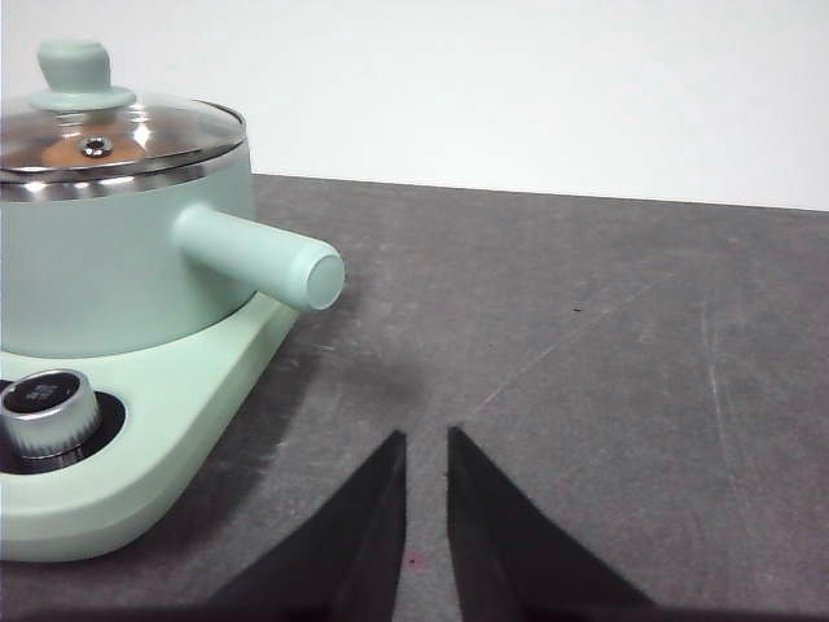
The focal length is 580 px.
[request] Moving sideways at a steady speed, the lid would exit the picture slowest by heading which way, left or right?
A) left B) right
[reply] B) right
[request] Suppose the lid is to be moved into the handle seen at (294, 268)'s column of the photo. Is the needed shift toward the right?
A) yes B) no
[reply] A) yes
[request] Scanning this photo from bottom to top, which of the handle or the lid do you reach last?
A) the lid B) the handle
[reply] A) the lid
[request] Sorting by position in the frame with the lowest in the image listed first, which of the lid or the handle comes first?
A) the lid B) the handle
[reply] B) the handle
